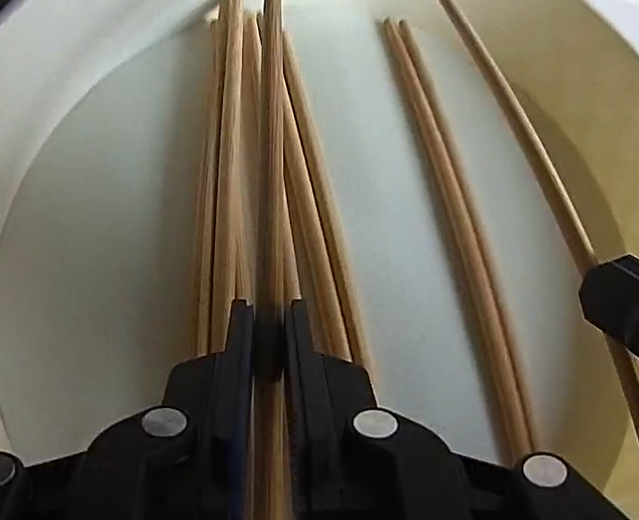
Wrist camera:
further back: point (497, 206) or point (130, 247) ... point (497, 206)
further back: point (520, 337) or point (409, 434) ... point (520, 337)
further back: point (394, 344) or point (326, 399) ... point (394, 344)
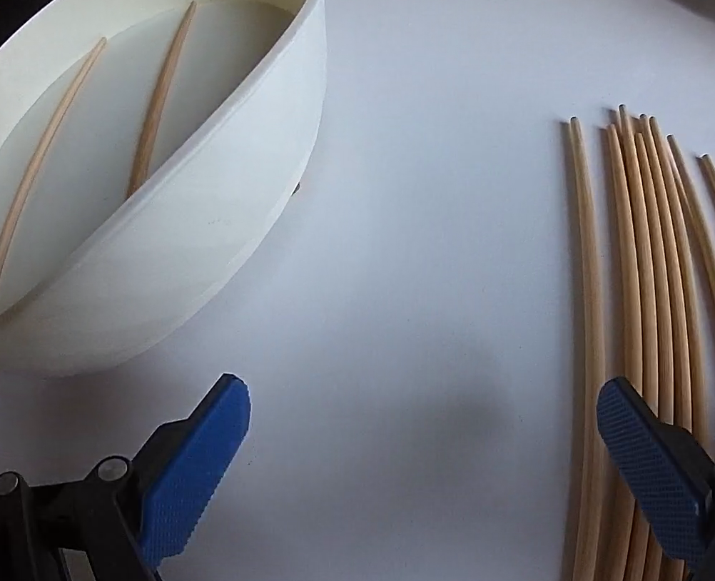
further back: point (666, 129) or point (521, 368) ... point (666, 129)
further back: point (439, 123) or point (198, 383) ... point (439, 123)
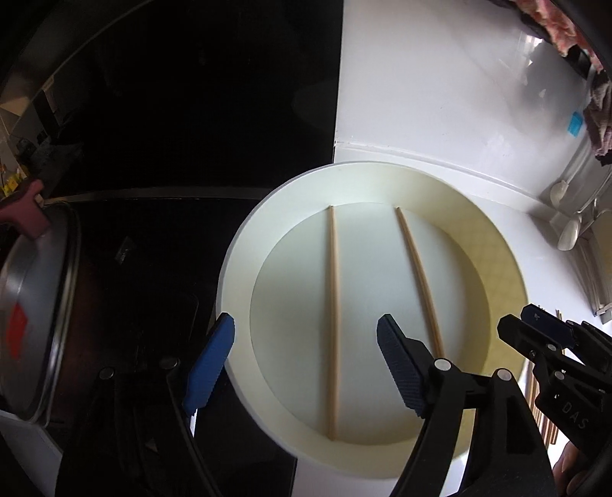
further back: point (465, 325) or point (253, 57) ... point (465, 325)
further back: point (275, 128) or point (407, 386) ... point (275, 128)
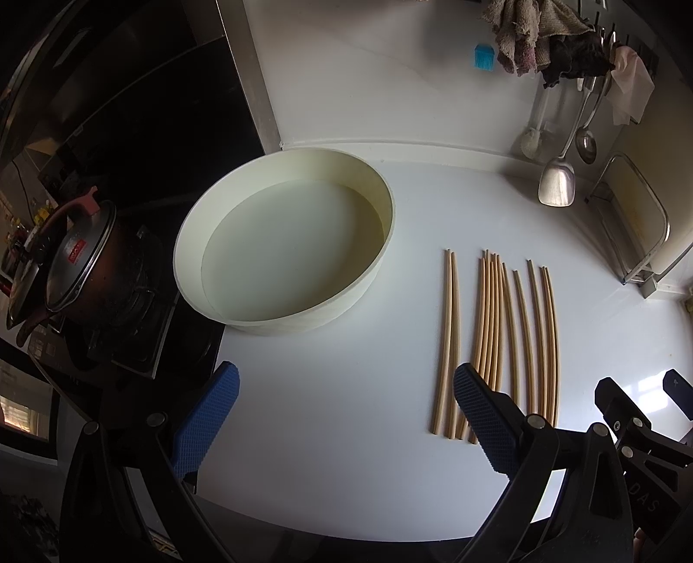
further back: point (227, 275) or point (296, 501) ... point (227, 275)
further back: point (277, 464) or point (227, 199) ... point (227, 199)
